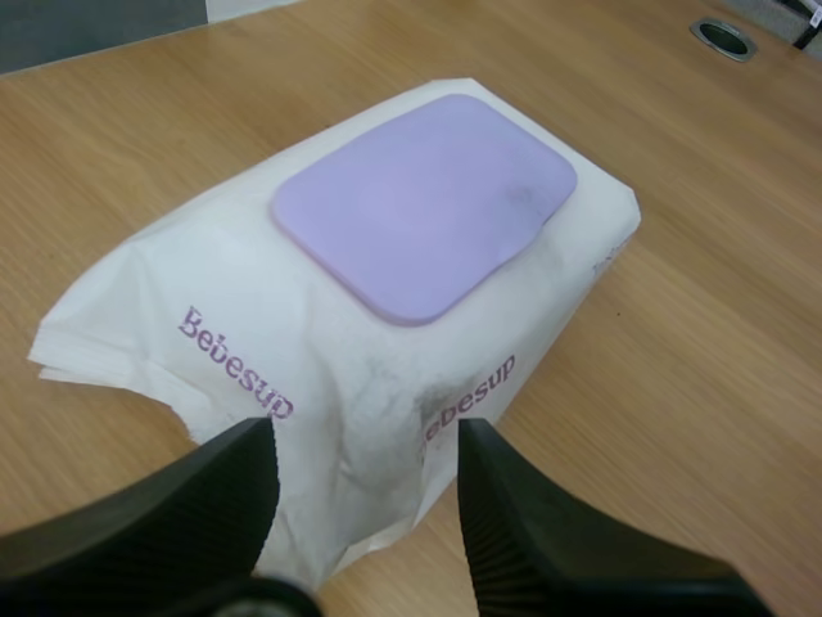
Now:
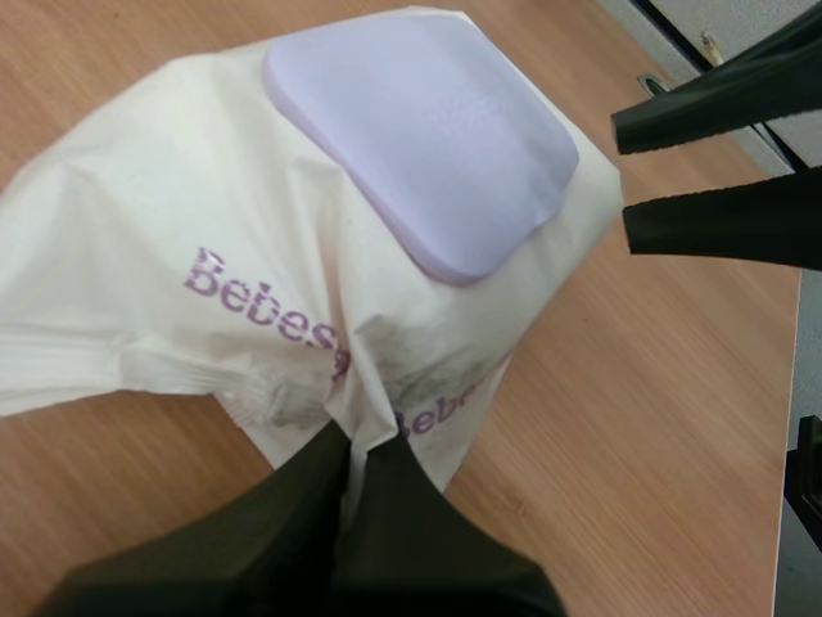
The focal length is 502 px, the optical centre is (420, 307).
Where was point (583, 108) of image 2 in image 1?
[618, 87]
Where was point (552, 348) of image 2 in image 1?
[582, 350]
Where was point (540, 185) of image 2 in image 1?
[499, 235]
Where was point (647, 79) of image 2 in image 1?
[703, 24]
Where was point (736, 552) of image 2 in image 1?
[801, 528]
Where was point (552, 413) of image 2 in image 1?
[582, 412]
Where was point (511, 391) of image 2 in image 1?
[538, 397]
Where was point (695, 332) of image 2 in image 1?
[756, 303]
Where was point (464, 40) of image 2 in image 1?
[425, 117]
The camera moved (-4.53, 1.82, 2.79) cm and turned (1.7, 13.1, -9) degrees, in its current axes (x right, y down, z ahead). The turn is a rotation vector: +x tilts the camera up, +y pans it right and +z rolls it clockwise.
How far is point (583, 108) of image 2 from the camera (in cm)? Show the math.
Same point in image 1: (618, 87)
Lens distortion: small
With the camera's turn undone = (618, 87) rotated by (-1.7, -13.1, 9) degrees = (521, 141)
Parallax in x = 521 - 583 = -62 px
Pixels from centre = 521 - 420 = 101 px
Depth = (focal length * move right - pixels from centre * move ahead) / parallax = (502 * (-4.53) - 101 * 2.79) / (-62) = (-2274.06 - 281.79) / (-62) = -2555.85 / (-62) = 41.2 cm
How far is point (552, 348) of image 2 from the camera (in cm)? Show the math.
Same point in image 1: (582, 350)
Lens distortion: small
With the camera's turn undone = (582, 350) rotated by (-1.7, -13.1, 9) degrees = (453, 378)
Parallax in x = 453 - 552 = -99 px
Pixels from centre = 453 - 420 = 33 px
Depth = (focal length * move right - pixels from centre * move ahead) / parallax = (502 * (-4.53) - 33 * 2.79) / (-99) = (-2274.06 - 92.07) / (-99) = -2366.13 / (-99) = 23.9 cm
